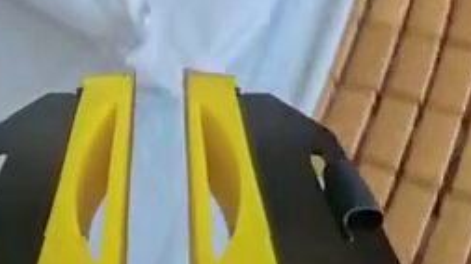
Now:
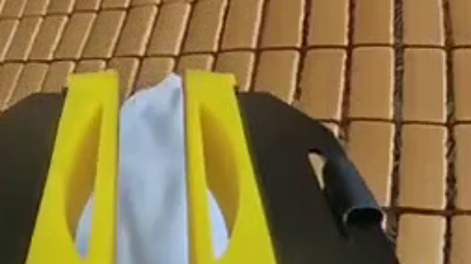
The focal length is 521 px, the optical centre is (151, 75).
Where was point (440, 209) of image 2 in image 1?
out of view
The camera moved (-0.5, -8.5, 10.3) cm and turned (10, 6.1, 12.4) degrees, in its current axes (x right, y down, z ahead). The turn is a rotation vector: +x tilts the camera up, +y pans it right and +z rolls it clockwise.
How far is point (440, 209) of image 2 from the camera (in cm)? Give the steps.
In image 1: out of view, so can't triangulate
Estimated depth ≈ 18.1 cm
